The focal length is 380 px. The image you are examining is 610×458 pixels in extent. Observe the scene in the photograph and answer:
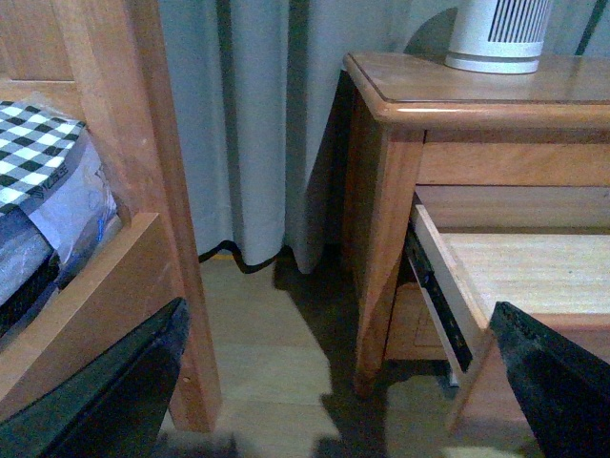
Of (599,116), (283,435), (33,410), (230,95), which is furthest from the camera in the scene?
(230,95)

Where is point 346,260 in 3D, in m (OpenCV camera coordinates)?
(0.100, 0.063, 0.911)

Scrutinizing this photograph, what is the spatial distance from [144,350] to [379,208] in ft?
1.240

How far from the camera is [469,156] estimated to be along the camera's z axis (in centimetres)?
40.3

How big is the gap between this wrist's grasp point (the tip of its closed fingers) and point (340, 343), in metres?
0.673

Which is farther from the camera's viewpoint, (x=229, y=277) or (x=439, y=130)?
(x=229, y=277)

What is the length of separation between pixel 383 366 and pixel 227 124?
0.567 m

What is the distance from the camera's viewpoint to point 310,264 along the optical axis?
3.005 feet

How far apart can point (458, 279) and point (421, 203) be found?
123mm

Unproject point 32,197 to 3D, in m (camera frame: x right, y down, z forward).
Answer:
(-0.178, -0.024, 0.246)

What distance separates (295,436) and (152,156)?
1.554 ft

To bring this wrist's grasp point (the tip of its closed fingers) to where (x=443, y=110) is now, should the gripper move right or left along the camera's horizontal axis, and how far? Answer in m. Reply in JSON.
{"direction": "right", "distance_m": 0.123}

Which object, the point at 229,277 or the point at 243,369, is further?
the point at 229,277

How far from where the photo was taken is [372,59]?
0.601m

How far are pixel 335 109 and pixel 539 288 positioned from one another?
0.502 metres

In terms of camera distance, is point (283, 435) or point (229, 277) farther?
point (229, 277)

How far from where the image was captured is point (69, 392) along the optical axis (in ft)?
0.218

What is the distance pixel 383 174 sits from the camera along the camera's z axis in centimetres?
41.5

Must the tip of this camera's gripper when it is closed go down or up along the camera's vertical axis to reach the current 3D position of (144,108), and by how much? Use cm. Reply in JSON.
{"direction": "up", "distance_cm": 13.0}

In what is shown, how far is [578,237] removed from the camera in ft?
1.360

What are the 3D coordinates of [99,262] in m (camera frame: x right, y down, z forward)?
(-0.162, 0.022, 0.299)

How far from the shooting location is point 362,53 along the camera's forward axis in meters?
0.644

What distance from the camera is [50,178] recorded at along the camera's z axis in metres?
0.264

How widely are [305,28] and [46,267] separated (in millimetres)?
569

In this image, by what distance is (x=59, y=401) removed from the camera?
0.064m

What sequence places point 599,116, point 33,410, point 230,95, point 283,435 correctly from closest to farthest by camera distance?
point 33,410 < point 599,116 < point 283,435 < point 230,95

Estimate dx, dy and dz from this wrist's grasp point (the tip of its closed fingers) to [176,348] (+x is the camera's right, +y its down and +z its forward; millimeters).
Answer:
(-40, 7, -8)
